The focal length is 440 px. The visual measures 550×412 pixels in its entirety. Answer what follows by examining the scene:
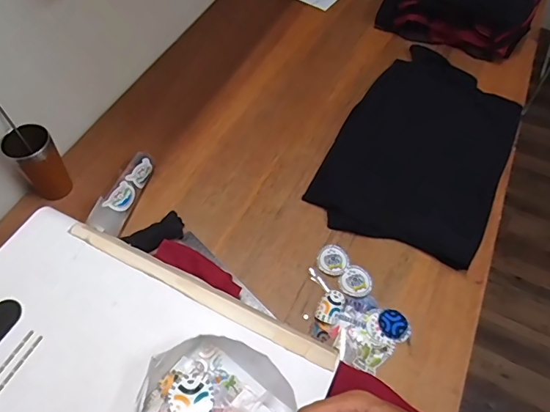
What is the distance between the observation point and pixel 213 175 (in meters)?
0.946

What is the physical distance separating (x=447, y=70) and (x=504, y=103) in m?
0.159

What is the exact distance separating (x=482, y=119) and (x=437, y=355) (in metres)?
0.609

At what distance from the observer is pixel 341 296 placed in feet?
2.542

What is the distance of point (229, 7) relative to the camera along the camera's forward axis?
1260 mm

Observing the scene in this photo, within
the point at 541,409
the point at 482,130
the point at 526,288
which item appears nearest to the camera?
the point at 482,130

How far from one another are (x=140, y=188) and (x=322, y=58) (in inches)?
22.77

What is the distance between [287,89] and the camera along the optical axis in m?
1.052

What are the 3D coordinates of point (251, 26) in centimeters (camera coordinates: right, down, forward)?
(-6.7, -50.6, 123.4)

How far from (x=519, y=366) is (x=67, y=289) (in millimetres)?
1503

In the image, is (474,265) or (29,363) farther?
(474,265)

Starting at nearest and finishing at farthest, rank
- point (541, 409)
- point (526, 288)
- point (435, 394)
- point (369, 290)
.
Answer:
point (435, 394)
point (369, 290)
point (541, 409)
point (526, 288)

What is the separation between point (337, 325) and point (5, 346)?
0.496 meters

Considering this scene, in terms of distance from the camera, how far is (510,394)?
57.23 inches

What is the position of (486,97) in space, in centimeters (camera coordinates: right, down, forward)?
(52.3, -26.9, 108.1)

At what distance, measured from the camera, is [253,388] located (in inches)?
21.36

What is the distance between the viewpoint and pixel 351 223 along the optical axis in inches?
34.52

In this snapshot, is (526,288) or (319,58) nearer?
(319,58)

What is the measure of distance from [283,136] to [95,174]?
1.396ft

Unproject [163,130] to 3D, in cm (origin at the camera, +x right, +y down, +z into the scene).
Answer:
(-25.9, -17.5, 101.8)

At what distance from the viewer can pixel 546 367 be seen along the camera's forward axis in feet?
4.937

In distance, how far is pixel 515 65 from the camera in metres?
1.165

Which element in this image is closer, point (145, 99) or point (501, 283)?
point (145, 99)
